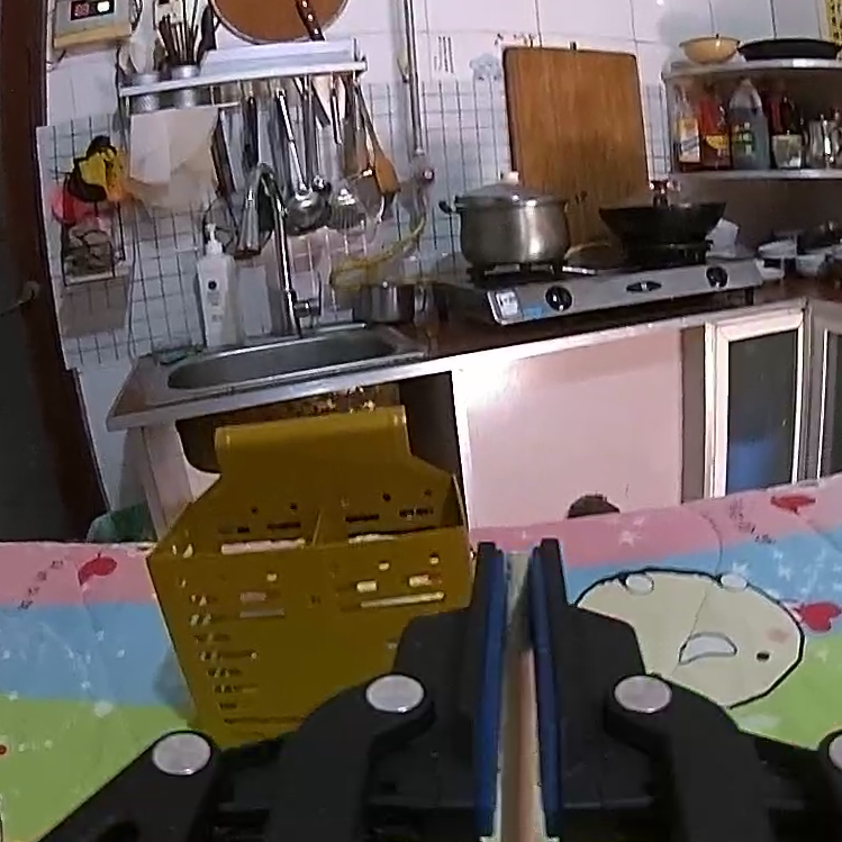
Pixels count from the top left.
Planning a pinch grasp: is the pot seen at x=513, y=226 narrower than the 30 centimetres finger gap? Yes or no? -> yes
Which is the more distant of the pot seen at x=513, y=226 and the yellow holder seen at x=295, y=576? -> Comparing how far the pot seen at x=513, y=226 and the yellow holder seen at x=295, y=576 are from the camera, the farther is the pot.
